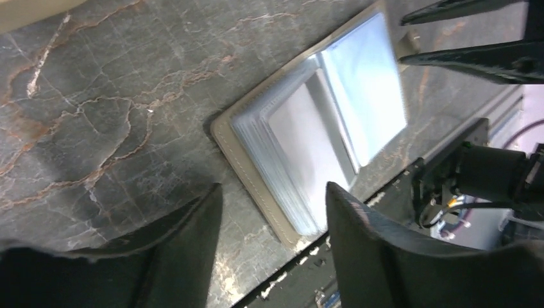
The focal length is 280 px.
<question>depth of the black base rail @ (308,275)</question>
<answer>Approximately 8.4 in</answer>
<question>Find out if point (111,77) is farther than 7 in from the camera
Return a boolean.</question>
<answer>False</answer>
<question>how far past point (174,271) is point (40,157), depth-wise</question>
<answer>Approximately 1.0 in</answer>
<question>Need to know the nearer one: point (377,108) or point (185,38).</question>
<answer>Point (185,38)</answer>
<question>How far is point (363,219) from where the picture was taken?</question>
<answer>Approximately 3.7 in</answer>
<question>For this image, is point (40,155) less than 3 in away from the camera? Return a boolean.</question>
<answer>False</answer>
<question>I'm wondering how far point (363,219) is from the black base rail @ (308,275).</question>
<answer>Approximately 5.5 in</answer>
